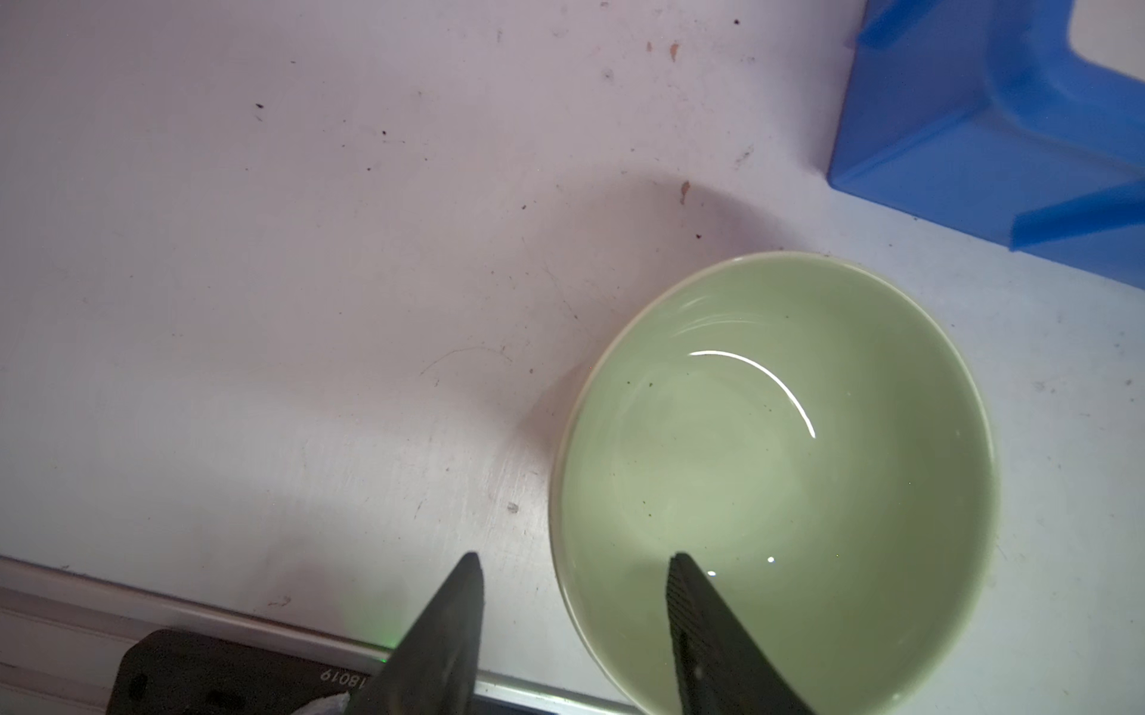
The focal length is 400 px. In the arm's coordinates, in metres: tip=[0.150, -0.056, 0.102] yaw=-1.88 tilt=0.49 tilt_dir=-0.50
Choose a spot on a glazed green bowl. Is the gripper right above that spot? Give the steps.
Glazed green bowl: pixel (777, 435)
Spot straight below the gripper: (550, 465)
Gap right in the image ≈ 0.111 m
Gap up in the image ≈ 0.013 m
Image right, in the arm's axes = (cos(yaw), sin(yaw)) = (cos(-1.88), sin(-1.88)) = (-0.304, -0.953)
Image up, in the arm's axes = (-sin(yaw), cos(yaw)) = (0.953, -0.304)
Move = gap right * image right + gap up * image up = 0.111 * (-0.304, -0.953) + 0.013 * (0.953, -0.304) = (-0.021, -0.110) m
Goal = tip + move = (0.150, -0.056) + (-0.021, -0.110) = (0.129, -0.166) m
Distance to move = sqrt((-0.021)^2 + (-0.110)^2) = 0.112 m
Lined up (within 0.02 m)? 0.112 >= 0.02, so no
